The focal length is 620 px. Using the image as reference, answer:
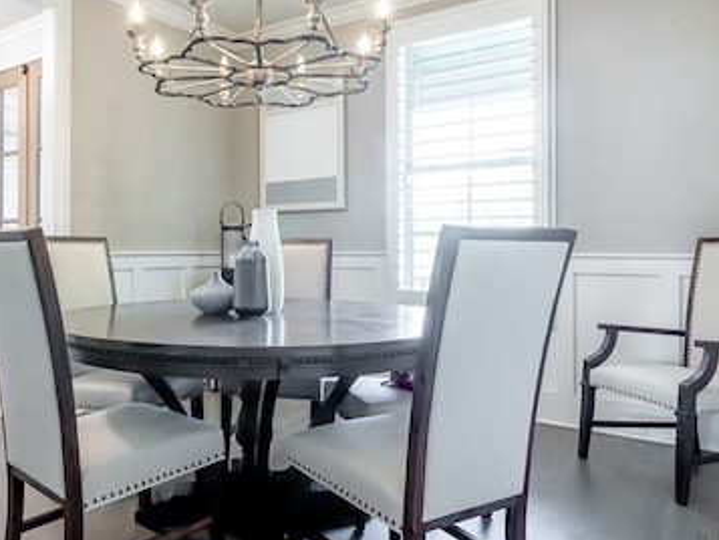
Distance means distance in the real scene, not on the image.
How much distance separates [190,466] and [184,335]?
359 millimetres

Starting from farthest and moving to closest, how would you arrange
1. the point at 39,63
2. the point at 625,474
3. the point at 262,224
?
1. the point at 39,63
2. the point at 625,474
3. the point at 262,224

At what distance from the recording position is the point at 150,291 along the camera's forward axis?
3.99m

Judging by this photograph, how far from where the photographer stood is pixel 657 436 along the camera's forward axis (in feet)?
11.0

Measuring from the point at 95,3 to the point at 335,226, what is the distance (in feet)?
6.88

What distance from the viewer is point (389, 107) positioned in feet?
13.2

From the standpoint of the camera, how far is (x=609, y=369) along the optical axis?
3007mm

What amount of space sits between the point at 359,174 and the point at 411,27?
967 millimetres

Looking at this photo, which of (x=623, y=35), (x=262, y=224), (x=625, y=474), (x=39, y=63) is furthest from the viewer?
(x=39, y=63)

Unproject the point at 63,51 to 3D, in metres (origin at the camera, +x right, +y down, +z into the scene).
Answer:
(-1.71, -1.27, 3.30)

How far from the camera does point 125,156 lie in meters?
3.74

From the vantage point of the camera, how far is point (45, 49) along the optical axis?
330 cm

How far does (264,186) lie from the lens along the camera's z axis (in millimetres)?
4501

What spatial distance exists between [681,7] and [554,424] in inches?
87.4

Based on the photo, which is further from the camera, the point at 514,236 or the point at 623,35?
the point at 623,35

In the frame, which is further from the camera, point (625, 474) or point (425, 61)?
point (425, 61)

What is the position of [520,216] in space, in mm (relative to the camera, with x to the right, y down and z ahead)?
(874, -306, 3682)

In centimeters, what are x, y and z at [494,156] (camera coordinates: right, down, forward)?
(75, -66, 374)

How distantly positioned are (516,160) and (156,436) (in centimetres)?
271

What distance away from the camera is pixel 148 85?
3877 mm

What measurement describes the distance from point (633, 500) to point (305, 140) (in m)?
2.87

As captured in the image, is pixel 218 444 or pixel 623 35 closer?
pixel 218 444

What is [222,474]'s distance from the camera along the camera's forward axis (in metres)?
2.16
